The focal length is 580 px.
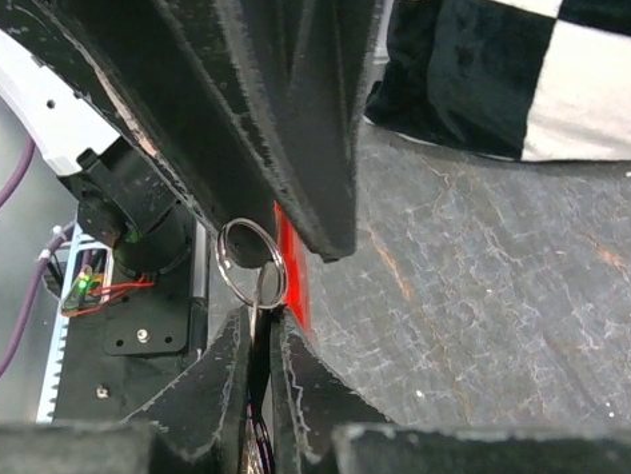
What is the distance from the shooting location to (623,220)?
51.2 cm

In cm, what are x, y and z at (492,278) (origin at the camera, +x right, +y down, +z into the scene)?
(14.3, 3.4, 48.3)

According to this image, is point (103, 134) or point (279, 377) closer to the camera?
point (279, 377)

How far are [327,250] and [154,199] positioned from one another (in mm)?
287

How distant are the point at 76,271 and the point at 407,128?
1.091 ft

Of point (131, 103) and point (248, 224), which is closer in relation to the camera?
point (131, 103)

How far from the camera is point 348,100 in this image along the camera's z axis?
132 mm

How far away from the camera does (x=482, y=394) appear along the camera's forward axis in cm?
42.8

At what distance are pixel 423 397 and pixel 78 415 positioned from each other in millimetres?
260

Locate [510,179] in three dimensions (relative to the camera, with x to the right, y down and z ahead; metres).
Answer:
(0.175, -0.052, 0.541)

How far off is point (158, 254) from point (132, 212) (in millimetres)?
86

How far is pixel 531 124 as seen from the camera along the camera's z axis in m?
0.513

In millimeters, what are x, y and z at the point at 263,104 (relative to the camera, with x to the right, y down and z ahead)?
(-10, -24, 106)

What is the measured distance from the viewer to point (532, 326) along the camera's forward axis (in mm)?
458

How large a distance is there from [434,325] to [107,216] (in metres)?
0.261

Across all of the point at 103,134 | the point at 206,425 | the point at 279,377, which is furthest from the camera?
the point at 103,134

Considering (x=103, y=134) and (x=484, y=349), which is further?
(x=484, y=349)

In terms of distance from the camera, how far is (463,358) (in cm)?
44.5

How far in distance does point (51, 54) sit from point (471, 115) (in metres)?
0.462

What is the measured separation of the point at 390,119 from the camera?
0.555 meters

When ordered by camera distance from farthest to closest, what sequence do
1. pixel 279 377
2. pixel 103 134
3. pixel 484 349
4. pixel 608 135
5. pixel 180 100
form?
pixel 608 135, pixel 484 349, pixel 103 134, pixel 180 100, pixel 279 377

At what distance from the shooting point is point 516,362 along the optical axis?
0.442 m

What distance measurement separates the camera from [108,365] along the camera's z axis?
443 mm
